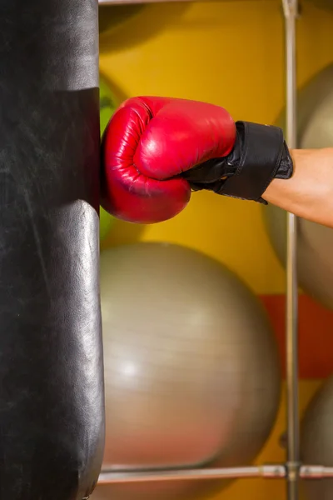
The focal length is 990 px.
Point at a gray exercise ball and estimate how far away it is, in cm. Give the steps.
Position in the image: (183, 367)
Opposite edges: (171, 245), (193, 497)
Span in the image = sqrt((193 - 171)**2 + (497 - 245)**2) = 253 px
Actual span ~ 54.1 cm
Distance = focal length * actual span / span in the image = 990 * 54.1 / 253 = 211.7 cm
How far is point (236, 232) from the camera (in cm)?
268.0
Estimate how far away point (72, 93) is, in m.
1.493
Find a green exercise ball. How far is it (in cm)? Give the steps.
Position in the image: (104, 119)
Opposite edges: (102, 239), (104, 79)
Span in the image = sqrt((104 - 102)**2 + (239 - 79)**2) = 160 px
Actual span ~ 37.5 cm
Distance = focal length * actual span / span in the image = 990 * 37.5 / 160 = 232.0 cm
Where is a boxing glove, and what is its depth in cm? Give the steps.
Position in the image: (183, 157)
Opposite edges: (101, 162), (288, 151)
Span in the image = sqrt((288 - 101)**2 + (162 - 151)**2) = 187 px
Actual span ~ 31.0 cm
Distance = focal length * actual span / span in the image = 990 * 31.0 / 187 = 164.1 cm
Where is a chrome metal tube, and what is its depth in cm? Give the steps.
Position in the image: (191, 475)
Opposite edges: (98, 480), (285, 470)
Span in the image = sqrt((285 - 98)**2 + (480 - 470)**2) = 187 px
Actual span ~ 40.4 cm
Distance = focal length * actual span / span in the image = 990 * 40.4 / 187 = 213.9 cm
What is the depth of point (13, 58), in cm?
144.7
